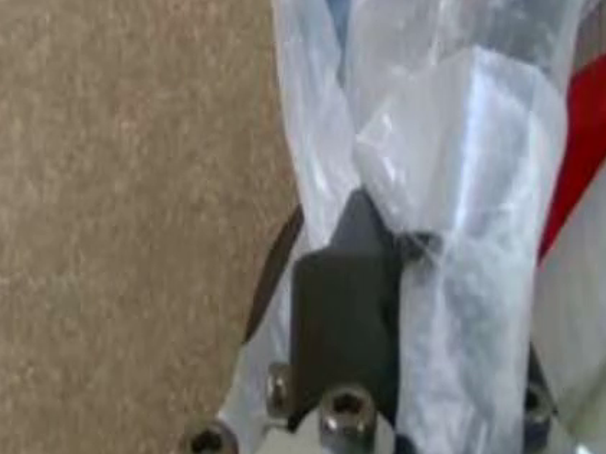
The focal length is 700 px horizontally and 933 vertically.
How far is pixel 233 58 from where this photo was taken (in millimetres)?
441

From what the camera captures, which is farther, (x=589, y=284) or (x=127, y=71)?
(x=127, y=71)

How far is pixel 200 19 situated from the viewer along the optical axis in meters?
0.442

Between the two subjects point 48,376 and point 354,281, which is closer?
point 354,281

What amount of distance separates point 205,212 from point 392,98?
29.5 centimetres

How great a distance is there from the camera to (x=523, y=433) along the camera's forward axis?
0.105m

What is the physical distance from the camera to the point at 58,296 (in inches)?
15.49

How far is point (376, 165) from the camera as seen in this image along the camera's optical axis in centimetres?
13.3

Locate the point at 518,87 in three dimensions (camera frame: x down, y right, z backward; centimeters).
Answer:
(-1.7, 3.5, -11.1)

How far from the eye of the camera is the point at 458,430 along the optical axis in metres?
0.102

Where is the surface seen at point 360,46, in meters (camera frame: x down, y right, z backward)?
(-0.029, 0.012, -0.151)

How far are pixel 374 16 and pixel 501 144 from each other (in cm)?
4.8

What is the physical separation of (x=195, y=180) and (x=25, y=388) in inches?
5.07

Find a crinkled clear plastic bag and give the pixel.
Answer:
(468, 9)

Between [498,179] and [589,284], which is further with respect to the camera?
[589,284]

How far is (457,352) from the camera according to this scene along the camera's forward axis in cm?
10.5

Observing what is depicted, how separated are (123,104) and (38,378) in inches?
5.09

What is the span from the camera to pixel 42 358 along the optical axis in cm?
38.5
